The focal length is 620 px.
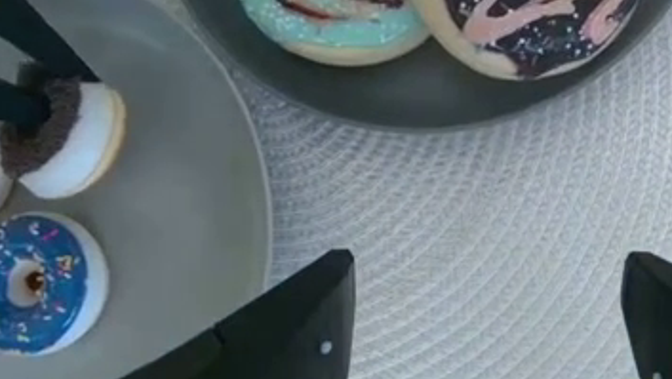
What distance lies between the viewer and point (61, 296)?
8.89 inches

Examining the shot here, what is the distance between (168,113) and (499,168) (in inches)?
4.84

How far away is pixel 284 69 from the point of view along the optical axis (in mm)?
219

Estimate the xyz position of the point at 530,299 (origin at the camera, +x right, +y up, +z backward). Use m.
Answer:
(0.065, -0.037, -0.201)

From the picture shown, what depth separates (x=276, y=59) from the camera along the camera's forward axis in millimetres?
221

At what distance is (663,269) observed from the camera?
90mm

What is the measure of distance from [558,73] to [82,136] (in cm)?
15.6

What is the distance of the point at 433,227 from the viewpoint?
0.213m

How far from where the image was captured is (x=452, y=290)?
20.9cm

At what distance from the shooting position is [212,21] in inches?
8.76

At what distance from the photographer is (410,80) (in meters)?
0.214

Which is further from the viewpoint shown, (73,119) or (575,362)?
(73,119)

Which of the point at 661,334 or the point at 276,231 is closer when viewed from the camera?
the point at 661,334

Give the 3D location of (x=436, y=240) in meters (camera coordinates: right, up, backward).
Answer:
(0.035, -0.018, -0.212)

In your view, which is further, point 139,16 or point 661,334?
point 139,16

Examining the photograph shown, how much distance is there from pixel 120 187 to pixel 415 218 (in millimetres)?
111

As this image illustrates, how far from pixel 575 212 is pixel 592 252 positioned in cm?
1.5
